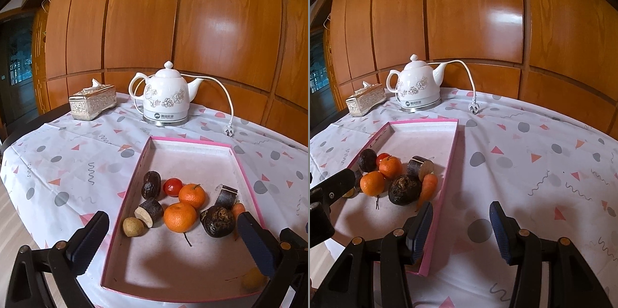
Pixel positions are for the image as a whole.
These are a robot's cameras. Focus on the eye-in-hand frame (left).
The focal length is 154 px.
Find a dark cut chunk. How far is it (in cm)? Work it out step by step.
Location: (148, 212)
Edges: (141, 203), (157, 221)
Size in pixels = √((157 − 141)² + (221 − 203)²) = 24 px
Physical size ≈ 2.9 cm
Depth = focal length × physical size ÷ size in pixels = 154 × 2.9 ÷ 24 = 18.6 cm
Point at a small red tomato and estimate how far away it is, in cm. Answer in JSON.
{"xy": [173, 186], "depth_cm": 22.6}
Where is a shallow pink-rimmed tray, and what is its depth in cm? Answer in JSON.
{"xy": [192, 142], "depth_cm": 33.4}
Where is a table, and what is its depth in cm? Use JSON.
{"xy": [78, 152], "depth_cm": 31.8}
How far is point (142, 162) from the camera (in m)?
0.274
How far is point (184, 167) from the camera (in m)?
0.297
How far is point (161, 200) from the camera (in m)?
0.229
